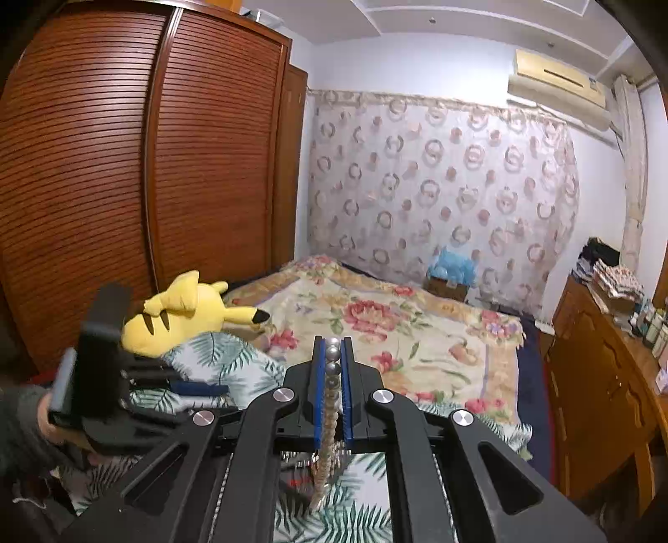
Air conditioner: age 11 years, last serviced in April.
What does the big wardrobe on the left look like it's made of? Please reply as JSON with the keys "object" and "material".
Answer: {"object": "wardrobe", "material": "wood"}
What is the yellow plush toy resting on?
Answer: The bed
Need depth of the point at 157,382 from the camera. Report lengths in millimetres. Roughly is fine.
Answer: ~192 mm
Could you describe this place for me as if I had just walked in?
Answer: This is a bedroom with a floral-covered bed, a large brown wardrobe on the left and a wooden desk or cabinet on the right. A pale curtain with a ring pattern hangs across the back wall, and an air conditioner is mounted high in the corner. Black gripper parts fill the foreground, and someone's hand is visible at the lower left.
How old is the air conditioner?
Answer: 11 years
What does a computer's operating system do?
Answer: It manages the computer's hardware and lets other programs run on it.
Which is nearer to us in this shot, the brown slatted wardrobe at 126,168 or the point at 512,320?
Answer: the brown slatted wardrobe at 126,168
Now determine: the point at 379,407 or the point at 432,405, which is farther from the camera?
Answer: the point at 432,405
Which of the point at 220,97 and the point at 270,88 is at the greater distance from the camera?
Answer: the point at 270,88
